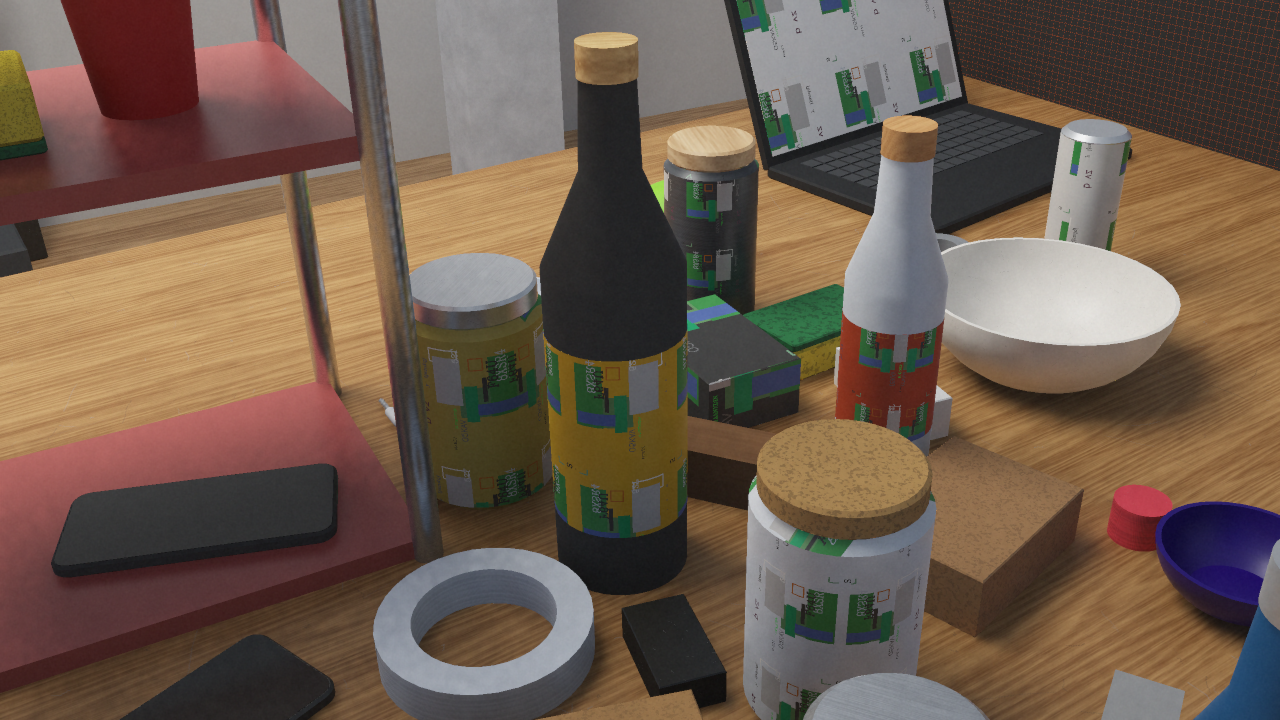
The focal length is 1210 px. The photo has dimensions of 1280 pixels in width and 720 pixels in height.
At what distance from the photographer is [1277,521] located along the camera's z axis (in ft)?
2.219

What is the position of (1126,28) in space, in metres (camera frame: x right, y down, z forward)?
(0.540, -0.368, 1.341)

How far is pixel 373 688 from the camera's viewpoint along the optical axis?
0.618m

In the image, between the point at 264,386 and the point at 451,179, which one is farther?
the point at 451,179

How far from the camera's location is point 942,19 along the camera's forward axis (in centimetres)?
139.1

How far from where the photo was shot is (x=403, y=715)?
1.973 ft

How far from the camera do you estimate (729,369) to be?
811mm

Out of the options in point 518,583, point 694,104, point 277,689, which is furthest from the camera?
point 694,104

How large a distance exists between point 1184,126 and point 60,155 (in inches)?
45.39

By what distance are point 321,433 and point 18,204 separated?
0.312 m

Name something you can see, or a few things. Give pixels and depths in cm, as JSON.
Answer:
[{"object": "bowl", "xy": [1053, 310], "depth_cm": 93.7}]

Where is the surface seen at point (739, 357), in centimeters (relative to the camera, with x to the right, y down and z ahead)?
(6.8, -0.2, 82.5)

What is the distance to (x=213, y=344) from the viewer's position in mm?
951

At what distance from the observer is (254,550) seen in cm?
69.6

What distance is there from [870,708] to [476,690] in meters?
0.213

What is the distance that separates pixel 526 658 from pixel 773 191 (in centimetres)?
71.8

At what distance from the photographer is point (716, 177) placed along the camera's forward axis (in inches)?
34.34

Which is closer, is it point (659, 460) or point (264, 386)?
point (659, 460)
